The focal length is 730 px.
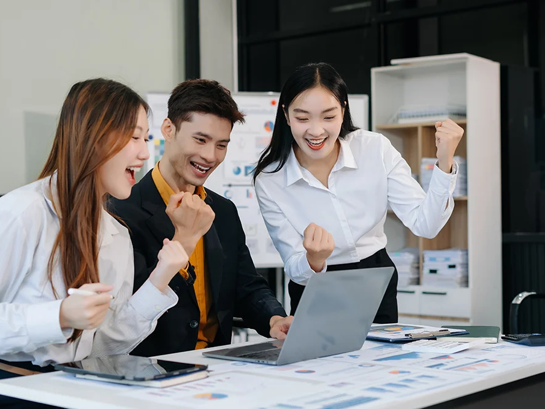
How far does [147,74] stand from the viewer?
555 cm

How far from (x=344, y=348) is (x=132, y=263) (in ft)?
2.14

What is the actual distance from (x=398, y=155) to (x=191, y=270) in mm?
926

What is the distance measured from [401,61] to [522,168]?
42.6 inches

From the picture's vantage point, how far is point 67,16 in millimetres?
5056

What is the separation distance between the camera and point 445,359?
5.54 ft

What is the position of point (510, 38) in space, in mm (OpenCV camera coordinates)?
(1607, -1118, 4912)

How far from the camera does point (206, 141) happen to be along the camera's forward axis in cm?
233

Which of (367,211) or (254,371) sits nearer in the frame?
(254,371)

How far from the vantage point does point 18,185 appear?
469 centimetres

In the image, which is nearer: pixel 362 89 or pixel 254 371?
pixel 254 371

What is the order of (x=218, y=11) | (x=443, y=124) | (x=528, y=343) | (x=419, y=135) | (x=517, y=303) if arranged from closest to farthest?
1. (x=528, y=343)
2. (x=443, y=124)
3. (x=517, y=303)
4. (x=419, y=135)
5. (x=218, y=11)

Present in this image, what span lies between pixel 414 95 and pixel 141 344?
11.6 ft

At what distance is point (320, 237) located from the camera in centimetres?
202

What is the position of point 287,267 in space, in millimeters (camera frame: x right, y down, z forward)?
(52, 214, 2468)

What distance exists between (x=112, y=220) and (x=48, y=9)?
3.37m

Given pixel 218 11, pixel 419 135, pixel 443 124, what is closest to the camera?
pixel 443 124

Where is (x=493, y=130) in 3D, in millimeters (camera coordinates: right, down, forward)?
(1454, -483, 4776)

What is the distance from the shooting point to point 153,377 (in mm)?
1411

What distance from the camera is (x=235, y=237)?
8.30 ft

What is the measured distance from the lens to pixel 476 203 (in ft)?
15.1

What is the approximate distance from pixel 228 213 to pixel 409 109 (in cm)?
273

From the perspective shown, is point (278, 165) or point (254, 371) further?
point (278, 165)
